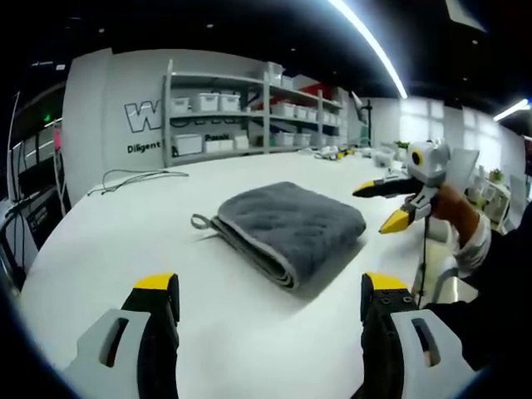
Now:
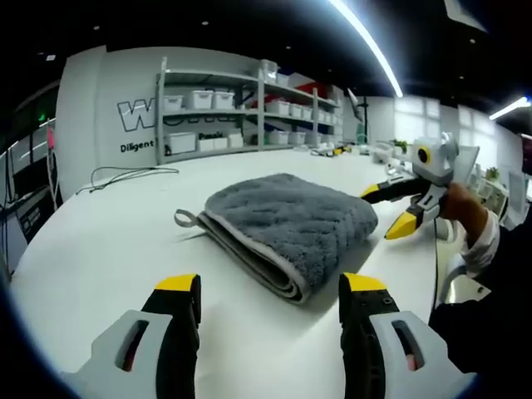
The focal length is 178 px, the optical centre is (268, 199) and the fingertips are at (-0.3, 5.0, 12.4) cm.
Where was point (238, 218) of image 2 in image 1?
[246, 223]
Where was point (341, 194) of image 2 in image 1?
[333, 203]
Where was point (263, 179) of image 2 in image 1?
[268, 188]
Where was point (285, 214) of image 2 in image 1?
[284, 220]
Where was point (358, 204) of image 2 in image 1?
[348, 212]
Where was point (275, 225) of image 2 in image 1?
[276, 229]
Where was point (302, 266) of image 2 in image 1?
[295, 260]
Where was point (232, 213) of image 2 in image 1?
[241, 218]
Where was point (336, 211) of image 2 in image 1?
[325, 219]
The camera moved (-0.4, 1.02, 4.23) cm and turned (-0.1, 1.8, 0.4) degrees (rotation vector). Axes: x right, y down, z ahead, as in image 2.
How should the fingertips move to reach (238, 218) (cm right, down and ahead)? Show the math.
Match in image 1: (246, 223)
Lens distortion: small
Without the rotation = (246, 223) rotated by (0.1, -1.8, -0.4) degrees = (240, 223)
Disparity in y = 223 − 218 = 5 px, too small to triangulate
Estimated depth ≈ 17.3 cm
Right of the camera = (x − centre x) × depth ÷ focal length = (238 − 268) × 17.3 ÷ 178 = -2.9 cm
Down from the camera = (y − centre y) × depth ÷ focal length = (218 − 199) × 17.3 ÷ 178 = 1.8 cm
Offset = (right, down, depth) − fingertips = (-2.9, 1.8, 17.3) − (-0.3, 5.0, 12.4) = (-2.6, -3.2, 4.9) cm
Would closing now pinch that exact spot? no
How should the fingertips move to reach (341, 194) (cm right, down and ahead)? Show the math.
Match in image 1: (333, 203)
Lens distortion: small
Without the rotation = (333, 203) rotated by (0.1, -1.8, -0.4) degrees = (327, 202)
Disparity in x = 327 − 341 = -14 px
Pixels from centre = 327 − 268 = 59 px
Depth = (focal length × move right − pixels from centre × move ahead) ÷ disparity = (178 × (-0.4) − 59 × 4.23) ÷ (-14) = (-71.2 − 249.57) ÷ (-14) = -320.77 ÷ (-14) = 22.9 cm
Right of the camera ≈ 9.9 cm
Down from the camera ≈ -0.6 cm
Offset = (right, down, depth) − fingertips = (9.9, -0.6, 22.9) − (-0.3, 5.0, 12.4) = (10.2, -5.6, 10.5) cm
Would closing now pinch that exact spot? no
